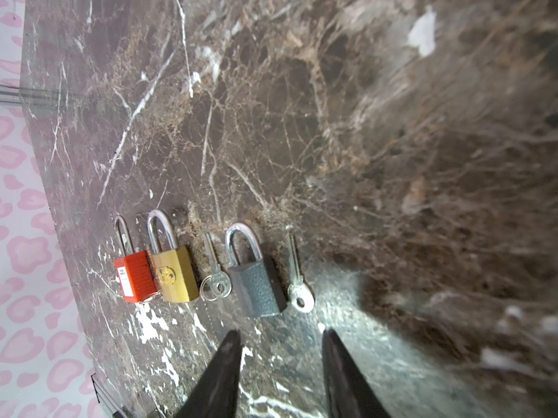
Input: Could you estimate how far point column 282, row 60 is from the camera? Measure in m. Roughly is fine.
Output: 0.11 m
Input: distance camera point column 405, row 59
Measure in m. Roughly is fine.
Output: 0.08 m
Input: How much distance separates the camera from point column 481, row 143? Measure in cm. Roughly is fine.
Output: 7 cm
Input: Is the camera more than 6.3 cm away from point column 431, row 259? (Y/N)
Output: Y
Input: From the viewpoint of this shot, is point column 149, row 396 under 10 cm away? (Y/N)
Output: N
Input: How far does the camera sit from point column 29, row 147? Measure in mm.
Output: 629 mm
